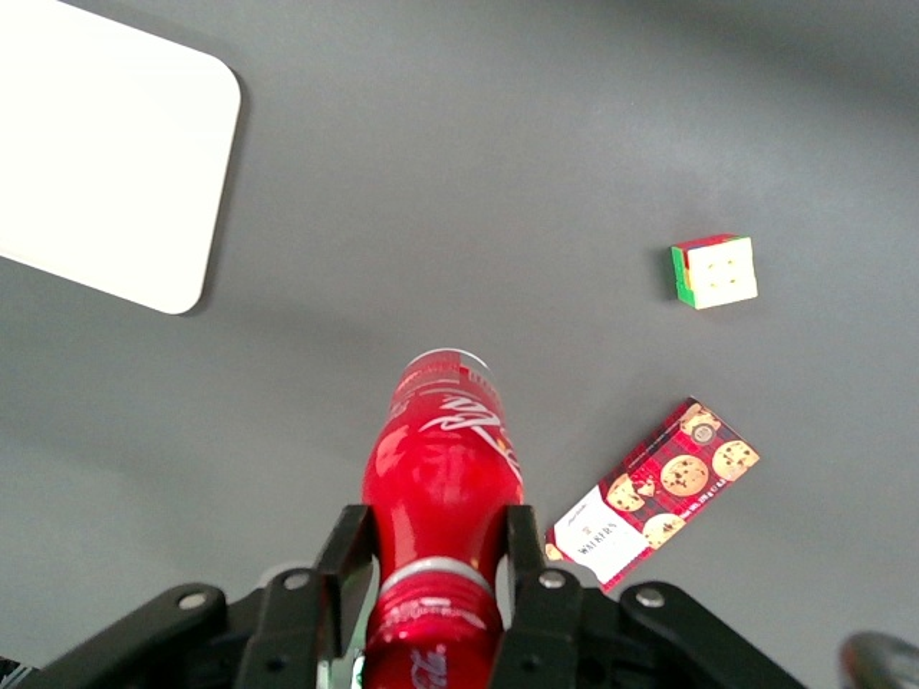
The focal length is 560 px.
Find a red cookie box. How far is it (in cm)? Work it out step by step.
Position in the image: (694, 455)
Opposite edges: (582, 563), (726, 425)
Span in the image = √((726 − 582)² + (563 − 425)²) = 199 px
Physical span ≈ 21.7 cm
Distance = focal length × physical span ÷ span in the image = 560 × 21.7 ÷ 199 = 61.1 cm
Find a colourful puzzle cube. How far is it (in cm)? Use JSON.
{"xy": [712, 266], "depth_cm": 50.5}
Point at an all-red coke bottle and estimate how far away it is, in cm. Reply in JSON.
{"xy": [441, 480], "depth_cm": 15.9}
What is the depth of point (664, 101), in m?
0.521
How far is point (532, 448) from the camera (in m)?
0.623
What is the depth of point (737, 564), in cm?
64.5
